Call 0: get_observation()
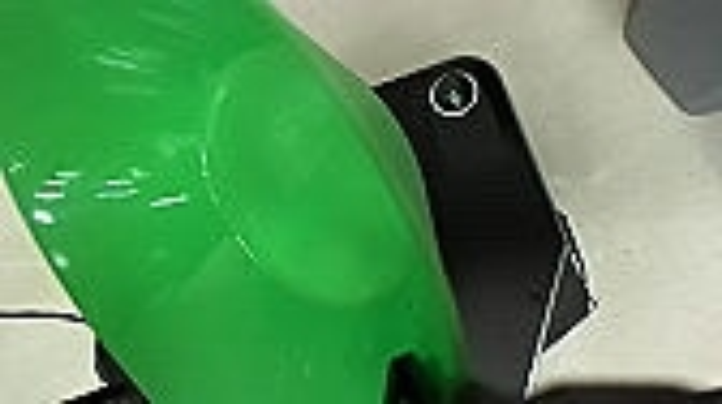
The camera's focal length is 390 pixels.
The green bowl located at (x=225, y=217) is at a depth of 19.9 centimeters.
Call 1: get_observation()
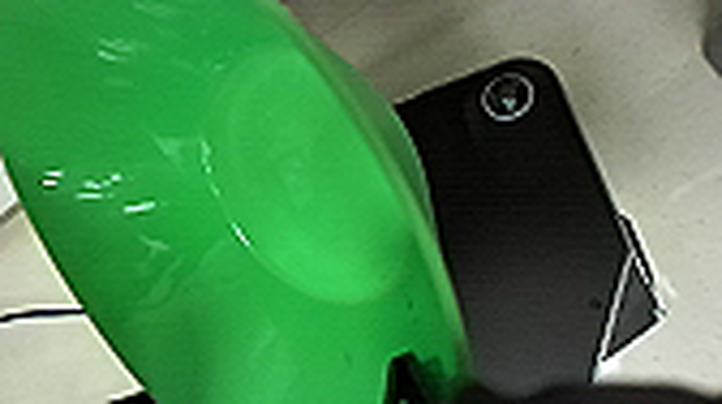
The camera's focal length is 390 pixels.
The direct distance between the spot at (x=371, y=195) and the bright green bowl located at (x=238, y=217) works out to 7.6 centimeters.
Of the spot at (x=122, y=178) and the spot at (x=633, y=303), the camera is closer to the spot at (x=122, y=178).
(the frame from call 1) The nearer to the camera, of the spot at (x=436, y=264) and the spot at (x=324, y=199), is the spot at (x=436, y=264).
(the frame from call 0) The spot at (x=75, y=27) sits 17.2 centimeters from the camera.
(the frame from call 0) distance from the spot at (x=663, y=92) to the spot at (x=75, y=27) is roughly 81.4 centimeters
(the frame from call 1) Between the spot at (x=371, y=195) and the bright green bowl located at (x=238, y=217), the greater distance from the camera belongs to the bright green bowl located at (x=238, y=217).
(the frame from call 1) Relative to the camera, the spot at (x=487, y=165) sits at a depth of 43.5 centimeters.
